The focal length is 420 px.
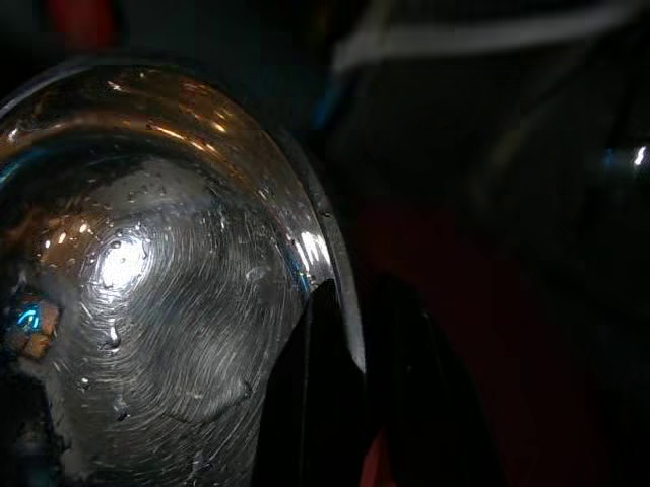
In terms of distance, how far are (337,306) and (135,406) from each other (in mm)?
95

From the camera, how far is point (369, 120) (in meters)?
0.343

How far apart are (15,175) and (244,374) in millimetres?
108

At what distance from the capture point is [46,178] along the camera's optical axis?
148 millimetres

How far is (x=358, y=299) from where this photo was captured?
8.5 cm

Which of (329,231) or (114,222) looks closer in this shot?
(329,231)

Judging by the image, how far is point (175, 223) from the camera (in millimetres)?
143

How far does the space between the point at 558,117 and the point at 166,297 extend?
1.286 feet

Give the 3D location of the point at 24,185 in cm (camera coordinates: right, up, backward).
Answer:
(-10.9, 2.0, -14.7)

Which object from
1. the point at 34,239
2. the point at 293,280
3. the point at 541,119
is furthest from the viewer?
the point at 541,119

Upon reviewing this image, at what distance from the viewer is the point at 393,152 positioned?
33.9 cm

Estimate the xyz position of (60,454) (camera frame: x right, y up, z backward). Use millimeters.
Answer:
(-92, -73, -140)

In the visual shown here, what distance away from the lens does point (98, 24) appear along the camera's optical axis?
229mm

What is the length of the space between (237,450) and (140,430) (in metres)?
0.038

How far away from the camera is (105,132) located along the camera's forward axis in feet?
0.460

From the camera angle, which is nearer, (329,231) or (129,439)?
(329,231)

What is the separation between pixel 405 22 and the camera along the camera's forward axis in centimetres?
34.3

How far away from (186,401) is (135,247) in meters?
0.057

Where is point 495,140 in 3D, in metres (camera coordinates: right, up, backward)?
(0.160, 0.097, -0.394)

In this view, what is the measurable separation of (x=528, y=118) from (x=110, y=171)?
1.244ft

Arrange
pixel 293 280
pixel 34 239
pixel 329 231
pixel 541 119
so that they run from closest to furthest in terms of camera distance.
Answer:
1. pixel 329 231
2. pixel 293 280
3. pixel 34 239
4. pixel 541 119

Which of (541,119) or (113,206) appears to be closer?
(113,206)

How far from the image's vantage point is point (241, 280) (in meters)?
0.132
